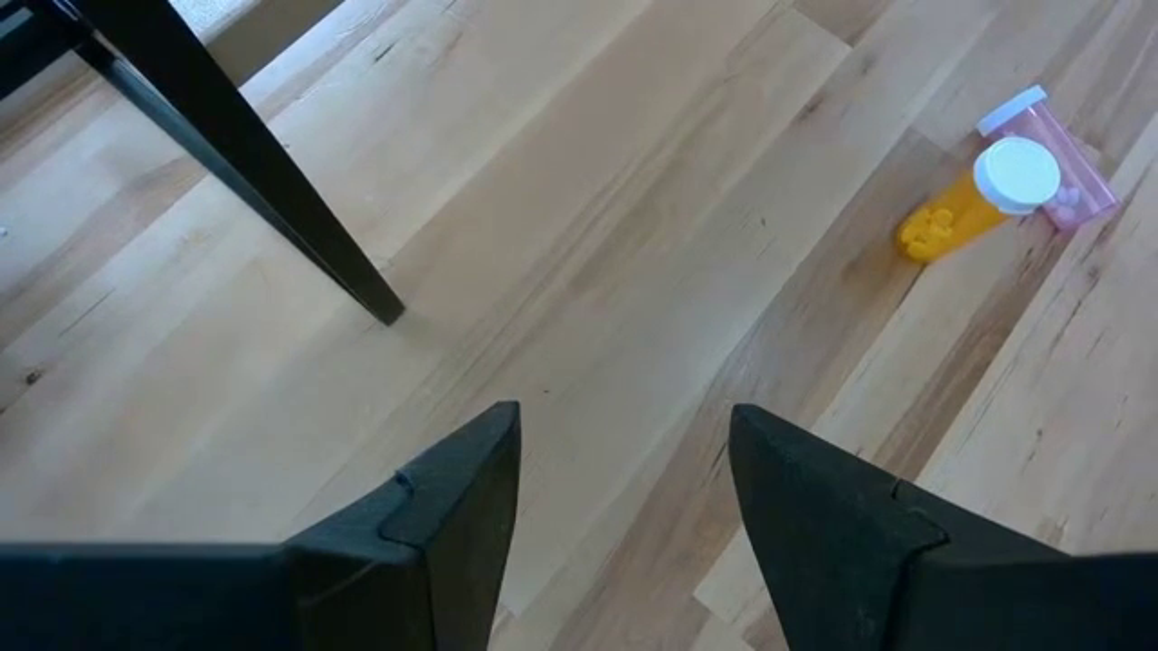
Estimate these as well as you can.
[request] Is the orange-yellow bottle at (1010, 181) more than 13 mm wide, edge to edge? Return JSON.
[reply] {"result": true}
